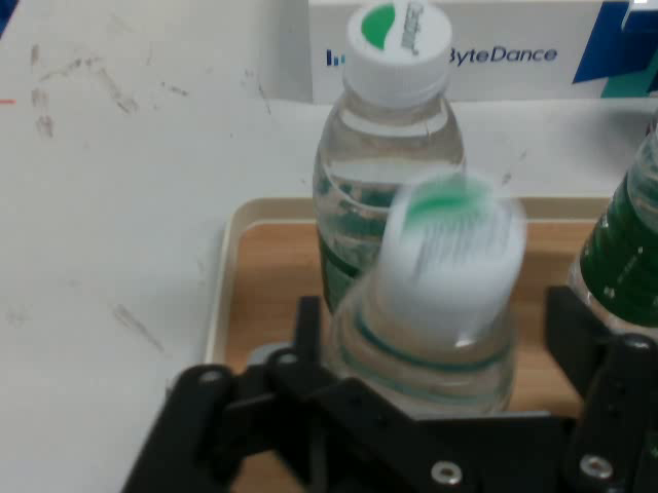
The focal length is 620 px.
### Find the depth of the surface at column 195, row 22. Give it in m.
about 0.479 meters

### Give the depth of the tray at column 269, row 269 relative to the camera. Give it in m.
about 0.354 meters

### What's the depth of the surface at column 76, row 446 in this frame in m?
about 0.293 meters

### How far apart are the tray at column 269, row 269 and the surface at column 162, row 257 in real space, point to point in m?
about 0.061 meters

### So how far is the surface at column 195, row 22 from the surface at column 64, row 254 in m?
about 0.221 meters

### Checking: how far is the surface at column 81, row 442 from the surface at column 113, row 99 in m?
about 0.237 meters

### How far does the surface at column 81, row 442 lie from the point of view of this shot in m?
about 0.295 meters

